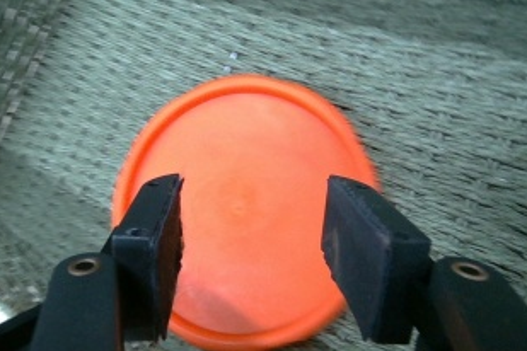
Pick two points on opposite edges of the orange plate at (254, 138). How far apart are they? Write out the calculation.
True span ≈ 14.4 cm
Edge pixels: (188, 94), (318, 331)
Span in the image = √((318 − 188)² + (331 − 94)²) = 270 px
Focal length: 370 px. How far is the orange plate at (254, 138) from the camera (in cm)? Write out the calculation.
Depth = focal length × true span ÷ span in the image = 370 × 14.4 ÷ 270 = 19.7 cm
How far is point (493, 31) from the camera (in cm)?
18.0
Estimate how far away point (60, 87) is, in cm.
30.8
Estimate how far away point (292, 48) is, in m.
0.225
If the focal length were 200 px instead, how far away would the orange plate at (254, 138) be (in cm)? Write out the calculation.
Depth = focal length × true span ÷ span in the image = 200 × 14.4 ÷ 270 = 10.7 cm
